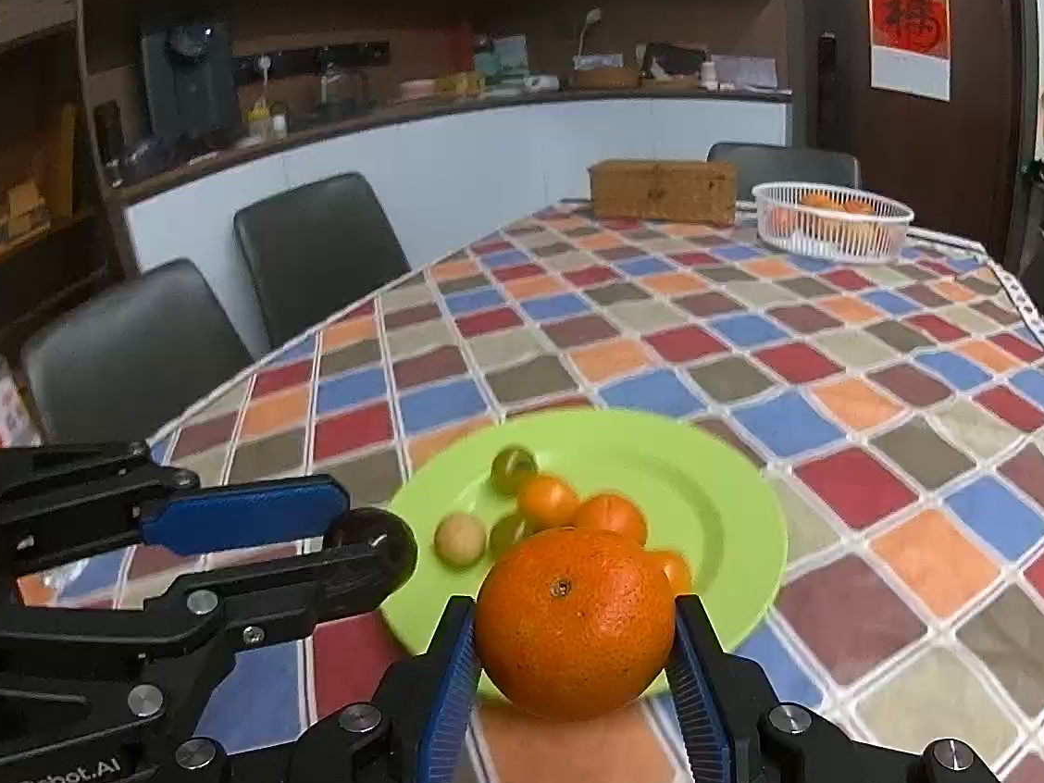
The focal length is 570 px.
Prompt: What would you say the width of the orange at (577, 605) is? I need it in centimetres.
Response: 3.7 cm

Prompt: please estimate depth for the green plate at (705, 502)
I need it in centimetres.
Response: 31.5 cm

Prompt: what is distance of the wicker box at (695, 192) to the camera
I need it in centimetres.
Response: 86.4 cm

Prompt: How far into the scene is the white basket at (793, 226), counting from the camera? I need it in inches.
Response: 29.2 in

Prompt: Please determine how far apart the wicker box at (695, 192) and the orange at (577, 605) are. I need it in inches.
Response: 36.2 in

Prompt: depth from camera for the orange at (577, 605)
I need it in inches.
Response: 3.8 in

